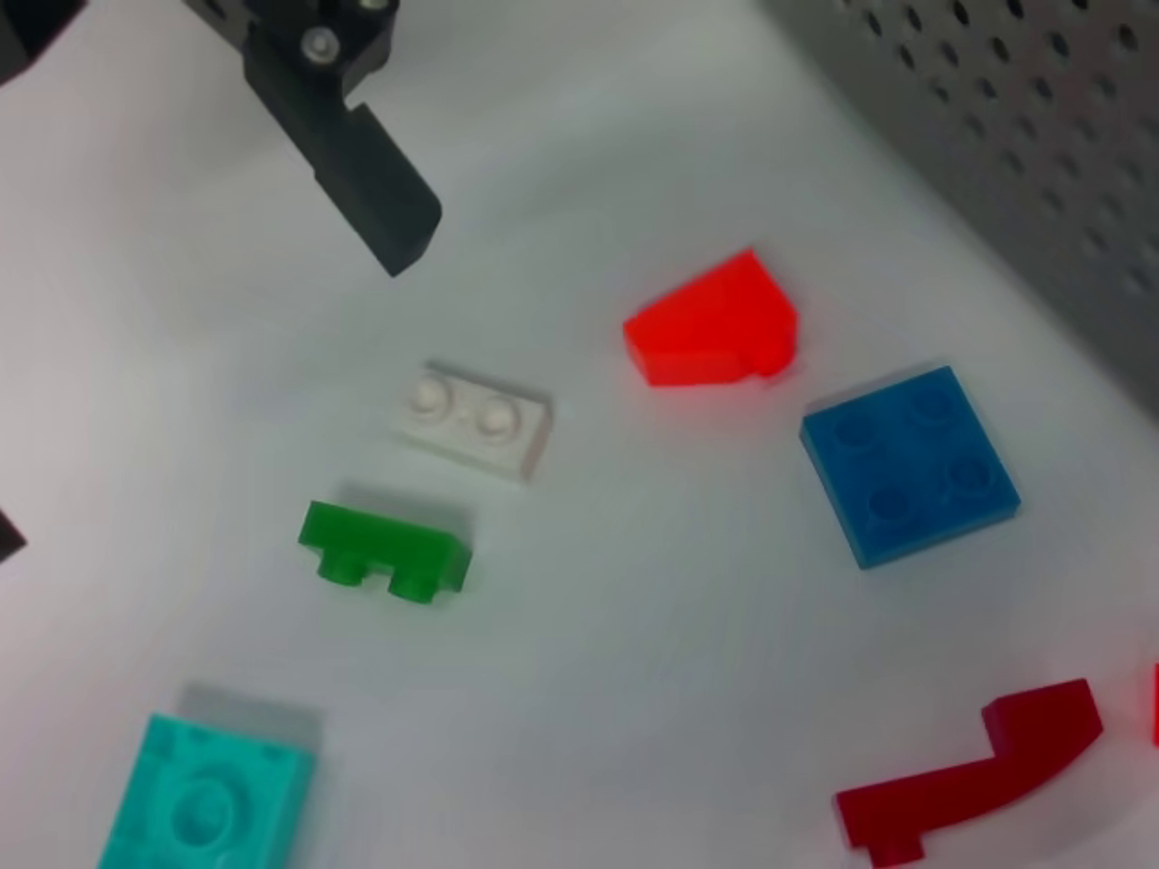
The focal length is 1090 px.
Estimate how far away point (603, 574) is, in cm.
22.3
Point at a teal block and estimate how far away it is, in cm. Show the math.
Position in the image: (214, 797)
Endpoints: (127, 791), (295, 831)
Apparent size = sqrt((295 - 127)**2 + (831 - 791)**2) = 173 px
Actual size ~ 3.3 cm
Depth = focal length * actual size / apparent size = 1090 * 3.3 / 173 = 20.8 cm
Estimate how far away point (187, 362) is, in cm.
25.5
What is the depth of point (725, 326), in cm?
22.6
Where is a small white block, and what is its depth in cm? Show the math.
Position in the image: (493, 429)
Endpoints: (407, 400), (544, 445)
Apparent size = sqrt((544 - 407)**2 + (445 - 400)**2) = 144 px
Actual size ~ 3.2 cm
Depth = focal length * actual size / apparent size = 1090 * 3.2 / 144 = 24.2 cm
